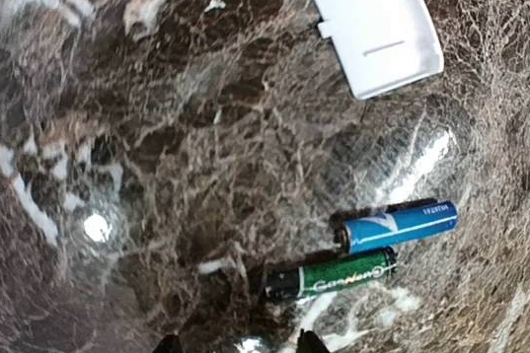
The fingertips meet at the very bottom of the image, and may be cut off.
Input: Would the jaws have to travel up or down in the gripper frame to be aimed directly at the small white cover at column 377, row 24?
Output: It's up.
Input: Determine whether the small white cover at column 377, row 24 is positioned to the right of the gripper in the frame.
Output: Yes
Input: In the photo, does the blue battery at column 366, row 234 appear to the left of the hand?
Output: No
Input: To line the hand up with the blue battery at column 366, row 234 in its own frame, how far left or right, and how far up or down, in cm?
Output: You'd move 3.8 cm to the right and 3.0 cm up.
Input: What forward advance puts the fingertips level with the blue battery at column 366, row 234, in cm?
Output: Approx. 1.7 cm.
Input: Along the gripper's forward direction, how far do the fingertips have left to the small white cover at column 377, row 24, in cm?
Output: Roughly 4.6 cm ahead of the tips.
